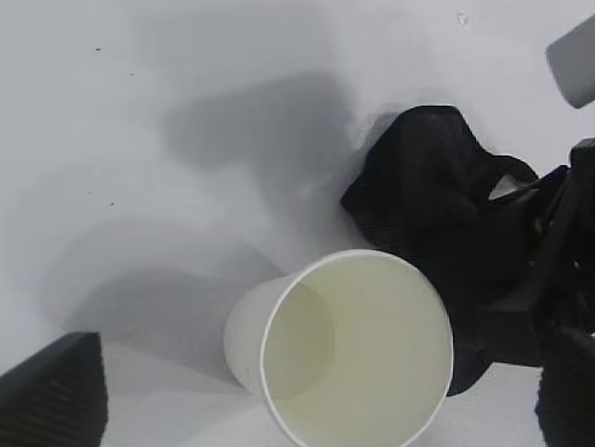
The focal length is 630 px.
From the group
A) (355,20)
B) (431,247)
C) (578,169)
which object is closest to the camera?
(578,169)

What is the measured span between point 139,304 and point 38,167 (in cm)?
6.4

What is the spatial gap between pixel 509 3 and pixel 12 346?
299 mm

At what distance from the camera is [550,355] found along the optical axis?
0.12m

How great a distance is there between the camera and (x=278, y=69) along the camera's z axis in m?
0.29

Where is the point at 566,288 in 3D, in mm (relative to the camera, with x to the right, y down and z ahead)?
(89, 21, 204)

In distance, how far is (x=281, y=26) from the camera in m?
0.29

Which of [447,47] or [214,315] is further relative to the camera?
[447,47]

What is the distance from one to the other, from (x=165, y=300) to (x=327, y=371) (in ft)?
0.26

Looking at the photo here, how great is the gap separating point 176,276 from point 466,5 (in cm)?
21.2

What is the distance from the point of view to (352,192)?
29.4 cm

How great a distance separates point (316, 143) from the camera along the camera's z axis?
0.29 meters

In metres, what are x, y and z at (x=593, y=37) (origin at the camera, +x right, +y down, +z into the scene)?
(0.086, -0.054, 0.180)

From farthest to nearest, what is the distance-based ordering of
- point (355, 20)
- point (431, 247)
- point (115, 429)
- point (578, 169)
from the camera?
point (355, 20), point (431, 247), point (115, 429), point (578, 169)

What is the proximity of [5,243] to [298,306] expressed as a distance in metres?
0.12

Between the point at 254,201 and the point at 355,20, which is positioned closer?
the point at 254,201

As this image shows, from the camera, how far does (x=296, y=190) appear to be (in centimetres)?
28.4

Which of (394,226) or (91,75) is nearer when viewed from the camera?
(91,75)

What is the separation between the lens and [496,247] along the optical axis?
0.788ft

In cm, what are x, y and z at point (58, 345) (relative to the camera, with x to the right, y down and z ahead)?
(-4.2, 2.1, 11.3)

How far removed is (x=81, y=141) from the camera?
25.0 centimetres

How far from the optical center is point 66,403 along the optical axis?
0.354ft

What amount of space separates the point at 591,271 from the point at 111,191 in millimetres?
181
